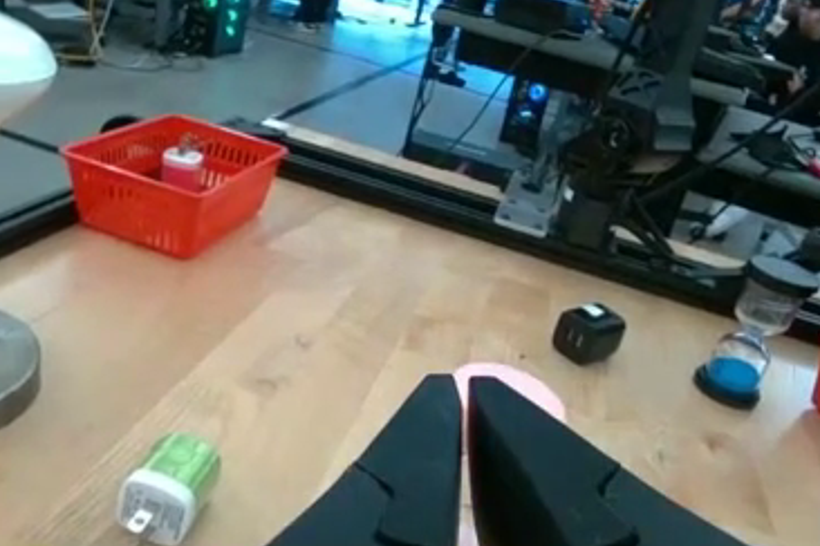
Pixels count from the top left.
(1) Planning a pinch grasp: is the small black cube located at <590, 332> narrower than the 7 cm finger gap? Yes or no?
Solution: yes
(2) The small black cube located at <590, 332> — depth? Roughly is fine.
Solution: roughly 50 cm
